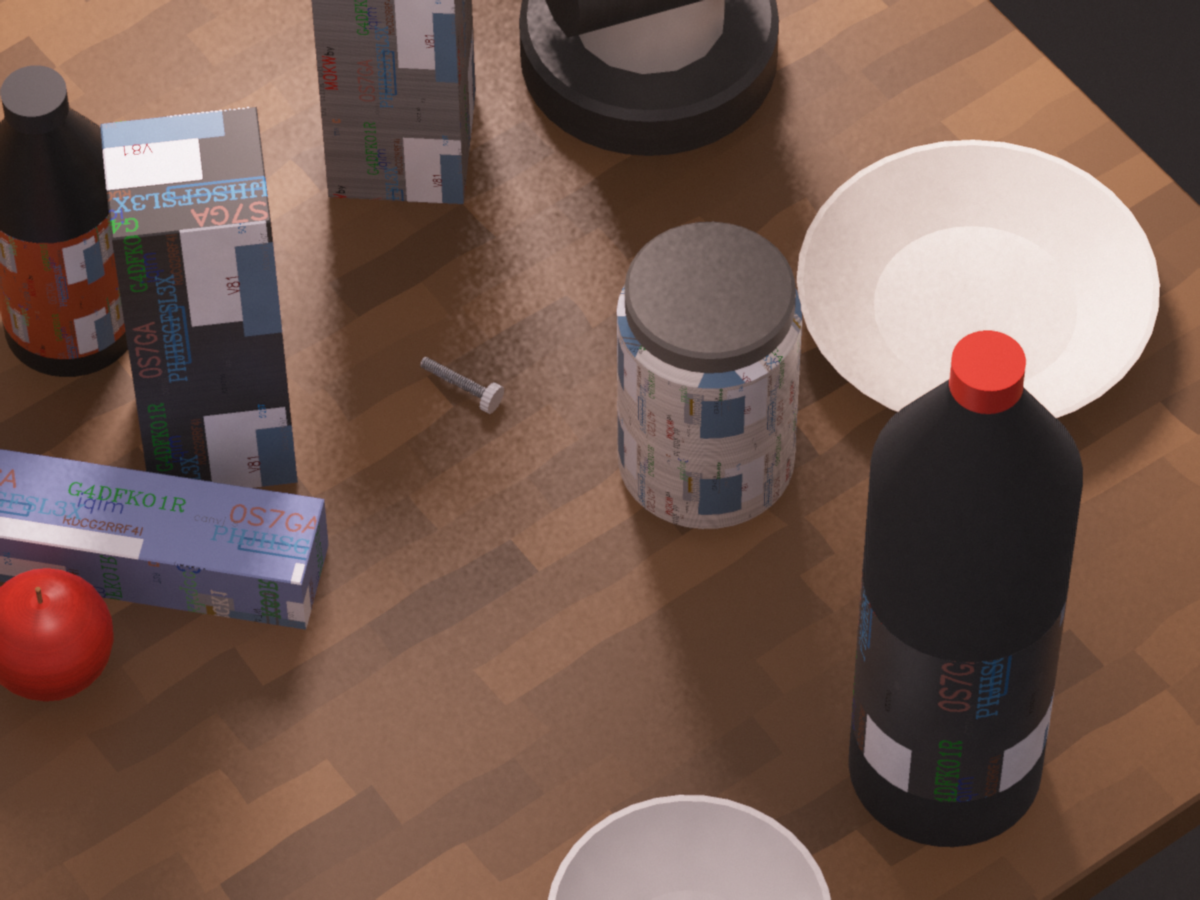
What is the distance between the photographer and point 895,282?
226.8cm

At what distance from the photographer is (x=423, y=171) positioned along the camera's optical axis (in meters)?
2.282

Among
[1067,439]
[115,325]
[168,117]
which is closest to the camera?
[1067,439]

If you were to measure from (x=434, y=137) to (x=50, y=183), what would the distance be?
21.4 cm

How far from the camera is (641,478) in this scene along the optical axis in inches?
85.57

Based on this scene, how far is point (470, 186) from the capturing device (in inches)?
90.87

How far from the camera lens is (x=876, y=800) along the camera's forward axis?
6.847 ft

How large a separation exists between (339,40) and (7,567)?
29.3 cm

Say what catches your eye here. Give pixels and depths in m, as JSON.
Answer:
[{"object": "box", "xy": [200, 296], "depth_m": 2.078}]

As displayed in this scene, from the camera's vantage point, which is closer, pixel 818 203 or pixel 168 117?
pixel 168 117

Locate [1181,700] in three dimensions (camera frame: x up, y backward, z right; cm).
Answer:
(-11.5, -213.5, 26.6)

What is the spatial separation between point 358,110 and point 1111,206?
369 mm

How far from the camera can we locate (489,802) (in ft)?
6.910

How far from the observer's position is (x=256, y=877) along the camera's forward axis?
208.5cm

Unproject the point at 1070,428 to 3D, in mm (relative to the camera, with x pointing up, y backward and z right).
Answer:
(10, -2223, 224)

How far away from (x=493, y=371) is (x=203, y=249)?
23.5 centimetres

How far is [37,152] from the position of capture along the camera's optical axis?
212.7 centimetres

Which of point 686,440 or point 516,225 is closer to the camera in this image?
point 686,440
